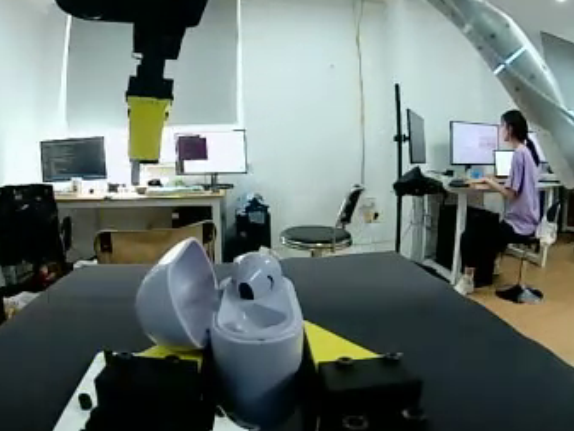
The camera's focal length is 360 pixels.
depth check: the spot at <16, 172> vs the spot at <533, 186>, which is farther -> The spot at <16, 172>.
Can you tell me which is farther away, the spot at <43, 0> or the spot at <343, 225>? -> The spot at <43, 0>.
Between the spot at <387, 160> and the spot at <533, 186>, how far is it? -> 1.40 meters.
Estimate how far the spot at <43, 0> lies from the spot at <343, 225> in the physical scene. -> 3.10 meters.
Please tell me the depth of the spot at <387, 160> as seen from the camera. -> 3.07 meters.
